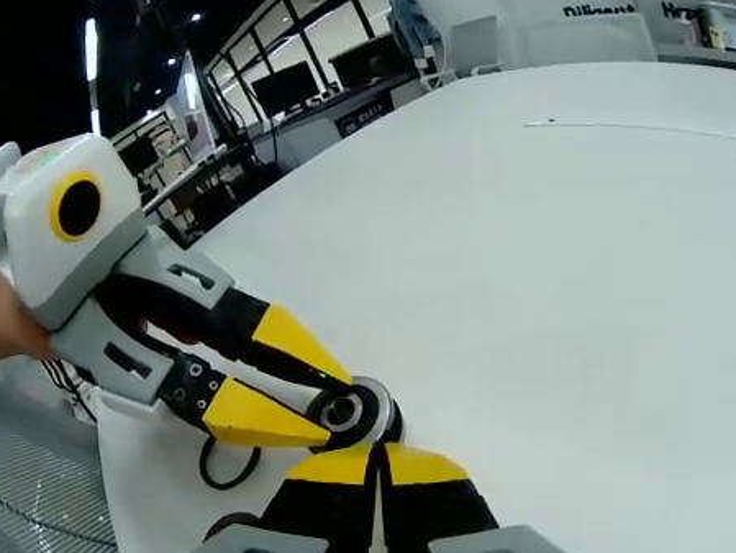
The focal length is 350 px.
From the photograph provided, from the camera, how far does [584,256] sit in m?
0.17

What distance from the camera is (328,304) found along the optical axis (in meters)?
0.24

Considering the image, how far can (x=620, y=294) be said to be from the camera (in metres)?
0.14

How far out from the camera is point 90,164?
106mm

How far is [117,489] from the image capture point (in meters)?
0.16

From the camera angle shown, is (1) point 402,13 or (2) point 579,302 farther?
(1) point 402,13

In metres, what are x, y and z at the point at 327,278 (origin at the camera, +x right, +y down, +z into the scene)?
(-0.032, 0.001, 0.270)

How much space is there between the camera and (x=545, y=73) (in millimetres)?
671

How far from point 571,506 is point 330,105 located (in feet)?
7.42

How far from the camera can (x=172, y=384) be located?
115 mm

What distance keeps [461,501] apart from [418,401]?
0.08 metres

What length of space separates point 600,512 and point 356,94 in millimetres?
2316

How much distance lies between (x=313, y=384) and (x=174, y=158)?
4727 millimetres

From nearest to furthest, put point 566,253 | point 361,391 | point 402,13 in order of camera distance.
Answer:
1. point 361,391
2. point 566,253
3. point 402,13

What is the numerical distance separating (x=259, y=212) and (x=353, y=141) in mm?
278

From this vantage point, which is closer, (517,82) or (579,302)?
(579,302)

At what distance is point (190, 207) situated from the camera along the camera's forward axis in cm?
315.7

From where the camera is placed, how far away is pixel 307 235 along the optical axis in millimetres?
358

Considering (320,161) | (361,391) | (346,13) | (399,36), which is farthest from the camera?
(346,13)

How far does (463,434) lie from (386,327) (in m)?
0.08

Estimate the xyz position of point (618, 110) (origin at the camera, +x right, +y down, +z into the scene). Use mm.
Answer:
(330, -219, 331)

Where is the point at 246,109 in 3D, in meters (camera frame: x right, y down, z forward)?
(-1.693, -2.352, 4.269)

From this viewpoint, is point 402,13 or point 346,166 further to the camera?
point 402,13
